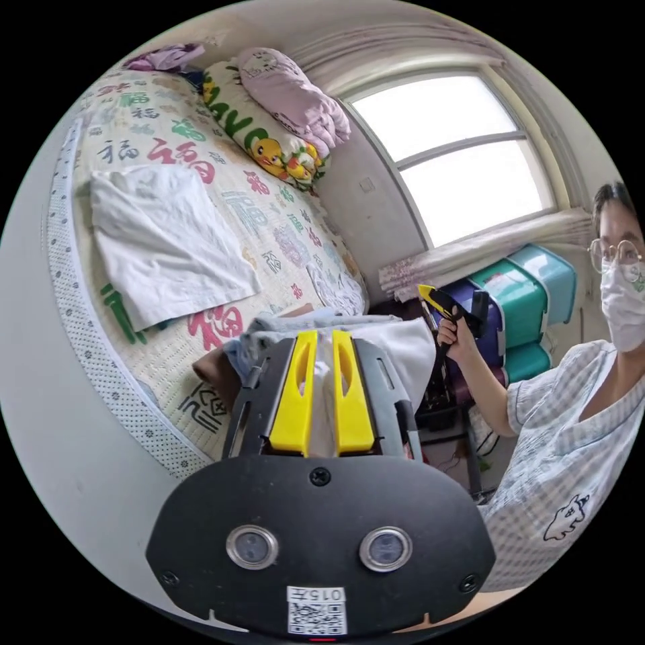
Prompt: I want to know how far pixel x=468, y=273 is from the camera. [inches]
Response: 41.3

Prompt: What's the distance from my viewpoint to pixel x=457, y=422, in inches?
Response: 44.5

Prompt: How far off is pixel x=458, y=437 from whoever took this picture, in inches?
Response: 41.3

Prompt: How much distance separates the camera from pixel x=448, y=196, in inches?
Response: 45.8

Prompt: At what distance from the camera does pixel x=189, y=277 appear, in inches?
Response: 11.2

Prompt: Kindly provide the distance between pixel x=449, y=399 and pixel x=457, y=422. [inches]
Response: 13.6

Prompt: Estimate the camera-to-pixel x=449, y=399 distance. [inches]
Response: 40.2

